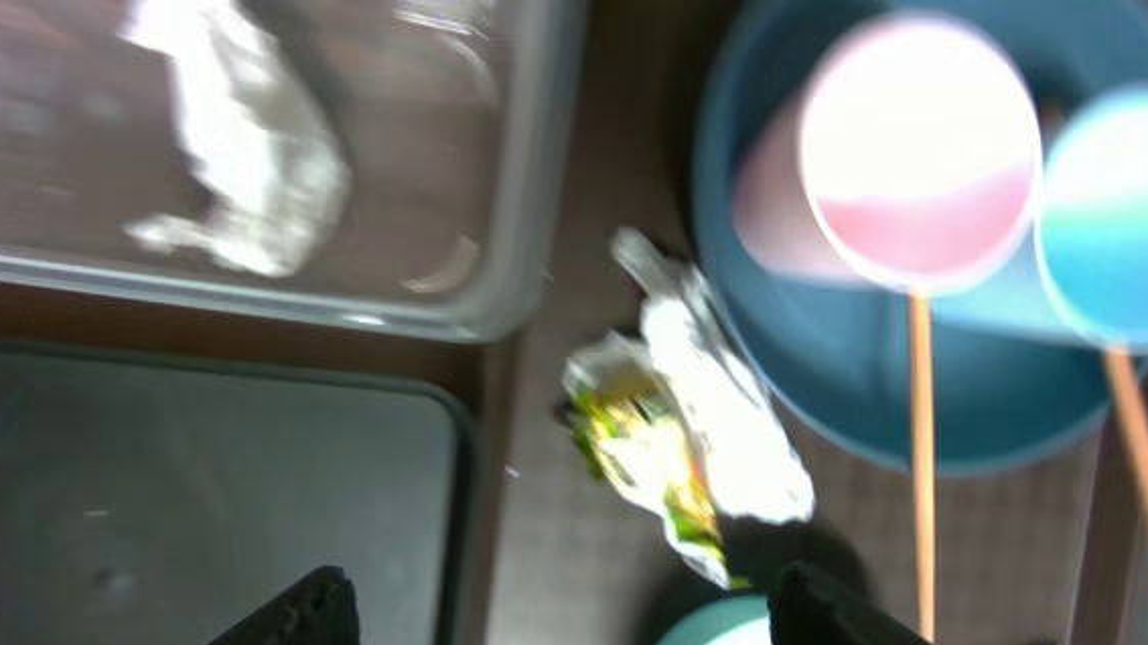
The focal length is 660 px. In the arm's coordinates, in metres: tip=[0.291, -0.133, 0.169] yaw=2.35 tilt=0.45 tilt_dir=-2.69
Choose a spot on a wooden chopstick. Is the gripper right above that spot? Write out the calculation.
Wooden chopstick: at (1132, 414)
Spot straight below the gripper: (488, 437)
Error right in the picture: about 0.229 m
Error up in the picture: about 0.014 m
Picture right, in the arm's axes = (cos(yaw), sin(yaw)) = (cos(2.35), sin(2.35)) = (-0.703, 0.711)
Picture up, in the arm's axes = (-sin(yaw), cos(yaw)) = (-0.711, -0.703)
Move = error right * picture right + error up * picture up = 0.229 * (-0.703, 0.711) + 0.014 * (-0.711, -0.703) = (-0.171, 0.153) m
Target = tip + move = (0.291, -0.133) + (-0.171, 0.153) = (0.120, 0.020) m
Distance to move = sqrt((-0.171)^2 + 0.153^2) = 0.229 m
Lined up (within 0.02 m)? 0.229 >= 0.02, so no
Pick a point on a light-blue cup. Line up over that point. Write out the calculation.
Light-blue cup: at (1096, 284)
Spot straight below the gripper: (488, 437)
Error right in the picture: about 0.205 m
Error up in the picture: about 0.061 m
Picture right, in the arm's axes = (cos(yaw), sin(yaw)) = (cos(2.35), sin(2.35)) = (-0.703, 0.711)
Picture up, in the arm's axes = (-sin(yaw), cos(yaw)) = (-0.711, -0.703)
Move = error right * picture right + error up * picture up = 0.205 * (-0.703, 0.711) + 0.061 * (-0.711, -0.703) = (-0.187, 0.103) m
Target = tip + move = (0.291, -0.133) + (-0.187, 0.103) = (0.104, -0.030) m
Distance to move = sqrt((-0.187)^2 + 0.103^2) = 0.213 m
Lined up before the move (within 0.02 m)? 0.213 >= 0.02, so no
